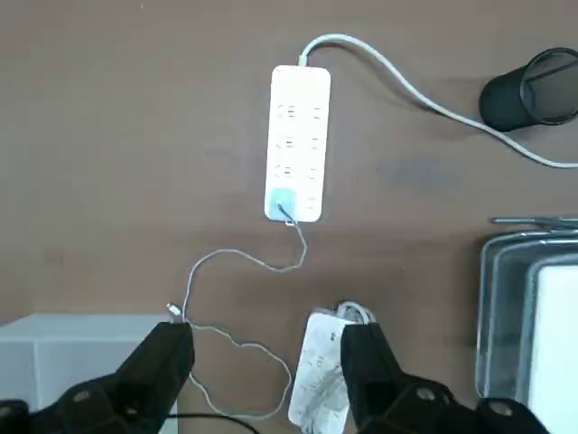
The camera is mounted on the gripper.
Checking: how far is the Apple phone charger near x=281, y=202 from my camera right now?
496 mm
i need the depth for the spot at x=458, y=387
563 mm
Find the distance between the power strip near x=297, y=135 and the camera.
486 mm
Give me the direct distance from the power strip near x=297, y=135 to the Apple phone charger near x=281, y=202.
96 mm
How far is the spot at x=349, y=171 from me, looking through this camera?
513 mm
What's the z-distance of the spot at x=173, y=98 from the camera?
494 mm
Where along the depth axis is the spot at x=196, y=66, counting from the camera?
490 mm
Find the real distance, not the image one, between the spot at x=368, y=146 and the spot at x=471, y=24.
223 mm
